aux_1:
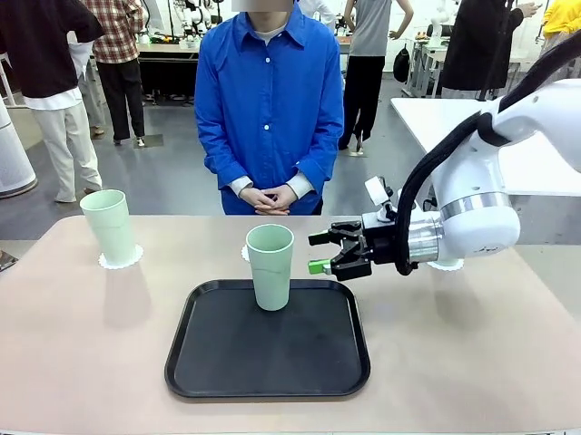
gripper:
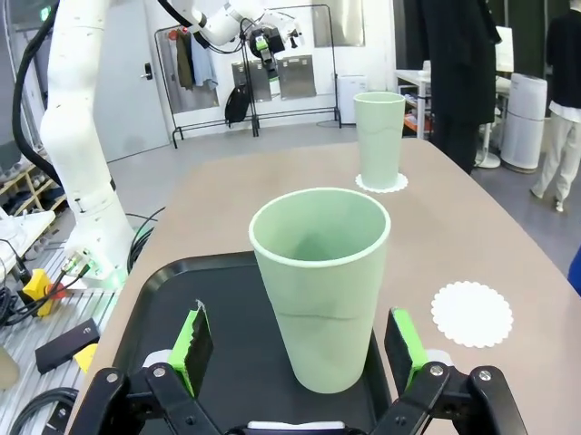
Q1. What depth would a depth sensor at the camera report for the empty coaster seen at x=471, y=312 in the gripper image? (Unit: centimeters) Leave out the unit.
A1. 31.0

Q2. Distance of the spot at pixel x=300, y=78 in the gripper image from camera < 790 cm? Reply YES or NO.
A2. YES

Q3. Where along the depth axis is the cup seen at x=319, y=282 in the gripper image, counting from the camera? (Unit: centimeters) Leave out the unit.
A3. 17.0

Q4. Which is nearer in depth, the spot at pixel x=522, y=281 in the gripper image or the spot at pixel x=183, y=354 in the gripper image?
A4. spot at pixel x=183, y=354 in the gripper image

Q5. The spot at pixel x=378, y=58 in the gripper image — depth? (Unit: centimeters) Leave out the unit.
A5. 347.1

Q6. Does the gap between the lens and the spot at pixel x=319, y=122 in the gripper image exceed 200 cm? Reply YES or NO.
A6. YES

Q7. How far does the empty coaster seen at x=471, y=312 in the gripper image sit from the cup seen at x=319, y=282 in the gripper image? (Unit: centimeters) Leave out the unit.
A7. 23.4

